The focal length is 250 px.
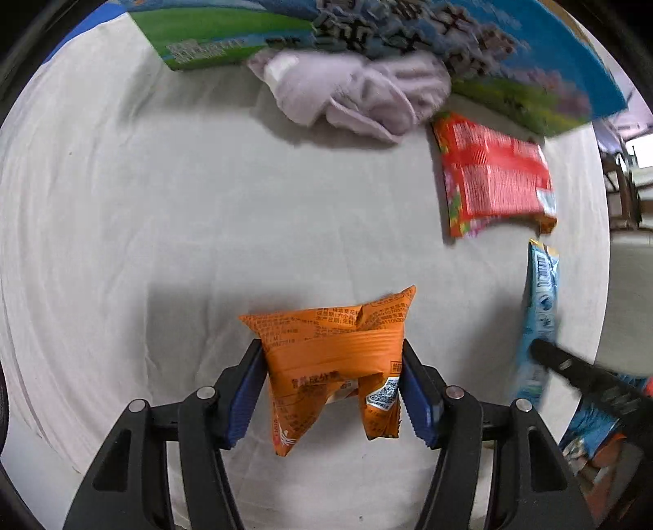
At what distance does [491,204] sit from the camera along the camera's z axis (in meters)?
0.130

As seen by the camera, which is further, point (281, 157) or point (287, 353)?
point (281, 157)

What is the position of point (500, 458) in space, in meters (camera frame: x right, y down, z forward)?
(0.057, 0.061, 0.052)

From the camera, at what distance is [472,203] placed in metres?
0.131

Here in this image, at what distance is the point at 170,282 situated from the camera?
124mm

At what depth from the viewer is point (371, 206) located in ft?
0.447

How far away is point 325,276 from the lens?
13.4cm

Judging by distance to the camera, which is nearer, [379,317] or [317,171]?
[379,317]

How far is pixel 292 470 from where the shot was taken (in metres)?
0.133

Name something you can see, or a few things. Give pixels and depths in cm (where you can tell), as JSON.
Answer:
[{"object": "printed carton", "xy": [510, 53]}, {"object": "orange snack pouch", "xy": [333, 359], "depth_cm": 9.2}]

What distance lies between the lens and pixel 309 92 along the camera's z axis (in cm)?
11.7

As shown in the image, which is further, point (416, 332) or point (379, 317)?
point (416, 332)

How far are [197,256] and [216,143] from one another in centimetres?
7.2

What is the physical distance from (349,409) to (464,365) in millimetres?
81

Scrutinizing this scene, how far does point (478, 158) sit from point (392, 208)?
72mm

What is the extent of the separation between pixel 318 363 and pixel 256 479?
0.425 feet

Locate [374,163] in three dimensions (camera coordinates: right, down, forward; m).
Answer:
(0.026, -0.068, 0.136)

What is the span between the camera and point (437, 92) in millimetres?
121
